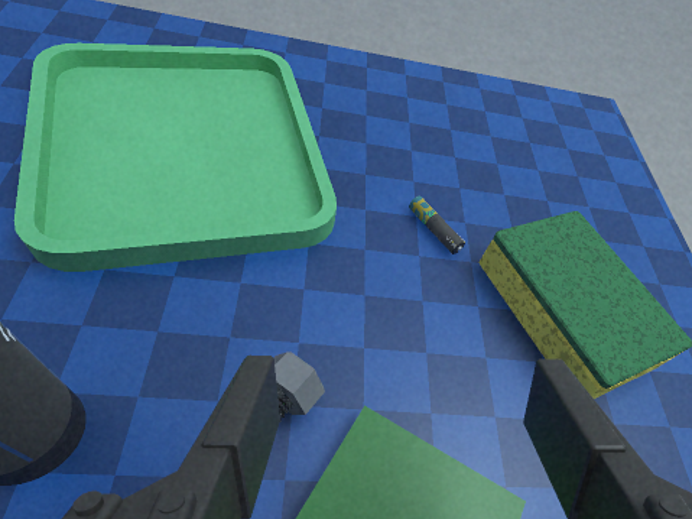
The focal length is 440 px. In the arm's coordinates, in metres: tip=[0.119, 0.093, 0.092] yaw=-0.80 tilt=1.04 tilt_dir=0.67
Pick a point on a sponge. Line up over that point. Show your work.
Sponge: pixel (581, 301)
Going straight down, the gripper lands at: (369, 449)
Offset right in the picture ≈ 0.110 m
Offset up in the picture ≈ 0.080 m
Picture right, in the arm's axes = (cos(yaw), sin(yaw)) = (cos(-0.80), sin(-0.80)) = (0.697, -0.717)
Picture up, in the arm's axes = (-sin(yaw), cos(yaw)) = (0.717, 0.697)
Move = offset right × picture right + offset up × picture up = 0.110 × (0.697, -0.717) + 0.080 × (0.717, 0.697) = (0.134, -0.023) m
Goal = tip + move = (0.119, 0.093) + (0.134, -0.023) = (0.253, 0.070) m
Length of the move = √(0.134² + (-0.023)²) = 0.136 m
Lined up to begin with (within 0.02 m)? 0.136 ≥ 0.02, so no
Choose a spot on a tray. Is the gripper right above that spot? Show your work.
Tray: pixel (166, 158)
Going straight down, the gripper lands at: (369, 449)
Offset right in the picture ≈ -0.128 m
Offset up in the picture ≈ 0.173 m
Picture right, in the arm's axes = (cos(yaw), sin(yaw)) = (cos(-0.80), sin(-0.80)) = (0.697, -0.717)
Picture up, in the arm's axes = (-sin(yaw), cos(yaw)) = (0.717, 0.697)
Move = offset right × picture right + offset up × picture up = -0.128 × (0.697, -0.717) + 0.173 × (0.717, 0.697) = (0.035, 0.212) m
Goal = tip + move = (0.119, 0.093) + (0.035, 0.212) = (0.154, 0.305) m
Length of the move = √(0.035² + 0.212²) = 0.215 m
Lined up (within 0.02 m)? 0.215 ≥ 0.02, so no
